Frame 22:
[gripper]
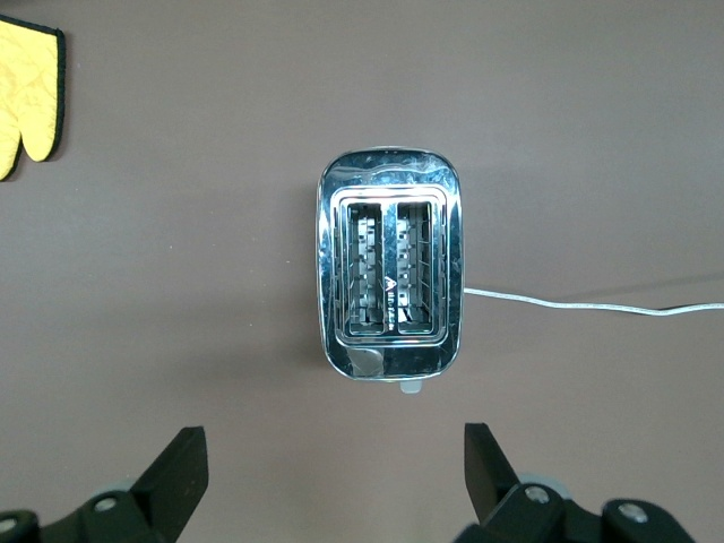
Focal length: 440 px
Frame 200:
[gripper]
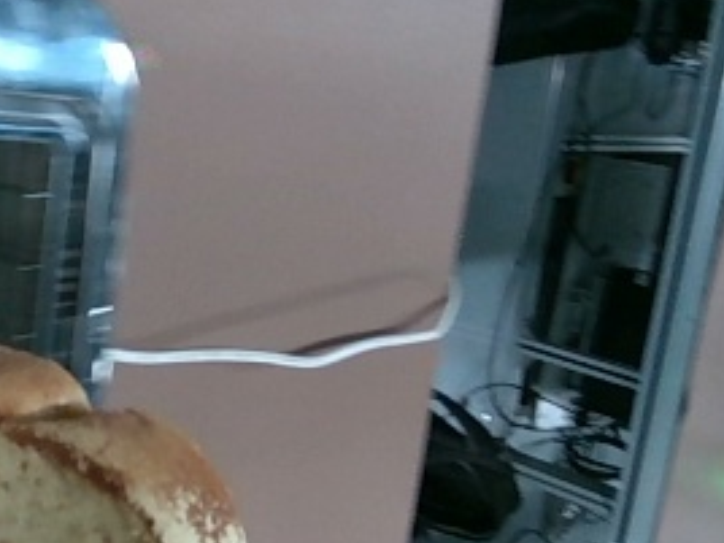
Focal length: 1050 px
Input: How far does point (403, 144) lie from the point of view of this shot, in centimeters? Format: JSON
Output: {"estimate_cm": 79.2}
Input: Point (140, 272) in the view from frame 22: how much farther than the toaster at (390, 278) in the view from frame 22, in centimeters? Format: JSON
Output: {"estimate_cm": 17.2}
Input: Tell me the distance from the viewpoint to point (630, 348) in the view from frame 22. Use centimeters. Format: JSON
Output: {"estimate_cm": 65.4}
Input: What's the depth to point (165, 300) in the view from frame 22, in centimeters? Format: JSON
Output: {"estimate_cm": 64.7}
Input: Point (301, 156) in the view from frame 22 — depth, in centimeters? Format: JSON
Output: {"estimate_cm": 62.9}
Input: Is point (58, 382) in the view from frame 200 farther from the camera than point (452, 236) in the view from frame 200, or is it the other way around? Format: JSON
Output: {"estimate": "point (452, 236) in the view from frame 200"}
